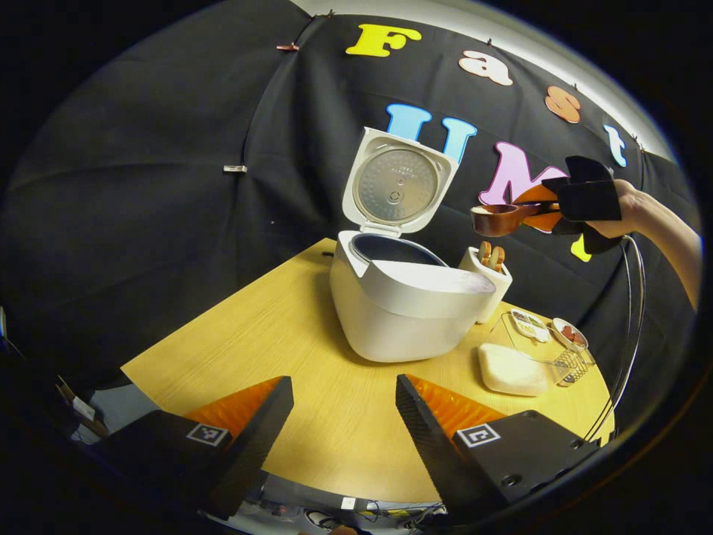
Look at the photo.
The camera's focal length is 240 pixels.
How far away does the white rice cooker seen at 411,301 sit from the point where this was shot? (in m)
Around 0.290 metres.
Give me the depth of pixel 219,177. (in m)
0.692 metres.
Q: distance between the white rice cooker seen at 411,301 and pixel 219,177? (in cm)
They're about 80.1 centimetres apart.
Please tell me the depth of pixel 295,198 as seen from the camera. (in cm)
Maybe 84.5 centimetres.
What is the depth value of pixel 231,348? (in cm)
Its depth is about 31.0 centimetres.
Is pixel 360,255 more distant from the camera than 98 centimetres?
No
